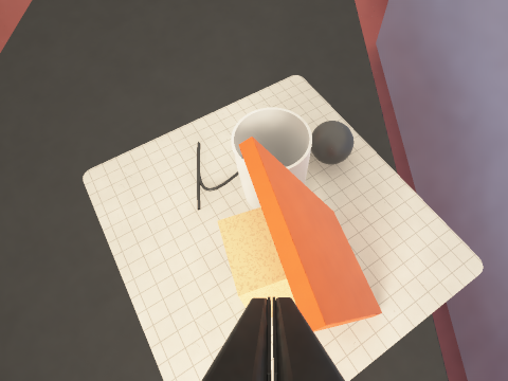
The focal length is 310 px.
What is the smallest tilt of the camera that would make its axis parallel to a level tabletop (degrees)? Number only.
61
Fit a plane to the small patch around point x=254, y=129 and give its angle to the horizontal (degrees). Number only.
89
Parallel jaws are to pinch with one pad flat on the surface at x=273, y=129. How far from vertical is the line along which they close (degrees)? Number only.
89
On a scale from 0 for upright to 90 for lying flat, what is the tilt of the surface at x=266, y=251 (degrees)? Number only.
90
